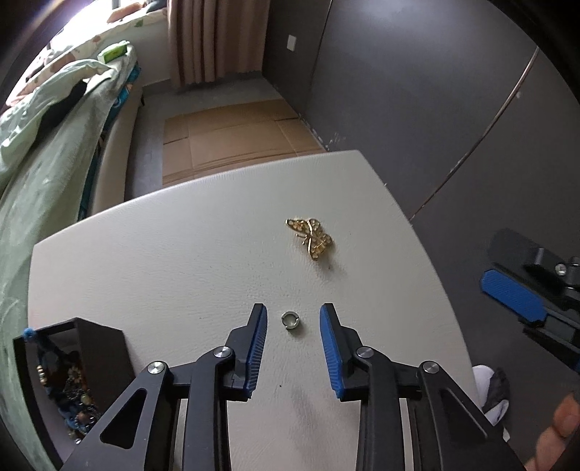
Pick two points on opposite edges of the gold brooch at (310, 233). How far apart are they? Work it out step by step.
Real size ~ 3.3 cm
Edge pixels: (300, 219), (323, 251)
Size in pixels = sqrt((323 - 300)**2 + (251 - 219)**2) = 39 px
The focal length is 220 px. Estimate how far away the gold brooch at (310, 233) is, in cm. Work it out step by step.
Depth = focal length * real size / size in pixels = 220 * 3.3 / 39 = 18.6 cm
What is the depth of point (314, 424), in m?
0.124
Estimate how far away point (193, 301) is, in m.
0.151
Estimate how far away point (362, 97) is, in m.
0.577
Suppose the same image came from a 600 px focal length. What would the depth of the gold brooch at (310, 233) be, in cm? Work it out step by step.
Depth = focal length * real size / size in pixels = 600 * 3.3 / 39 = 50.8 cm
